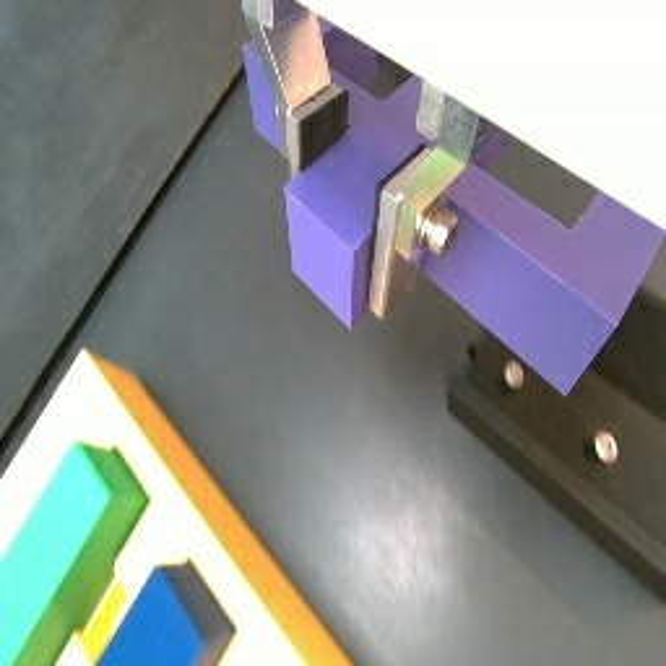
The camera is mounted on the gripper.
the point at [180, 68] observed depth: 34.4 cm
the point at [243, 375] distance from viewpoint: 29.1 cm
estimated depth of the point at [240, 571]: 20.5 cm
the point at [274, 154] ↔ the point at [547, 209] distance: 20.7 cm
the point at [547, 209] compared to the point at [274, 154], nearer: the point at [547, 209]
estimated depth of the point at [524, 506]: 22.1 cm
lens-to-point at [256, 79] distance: 18.2 cm
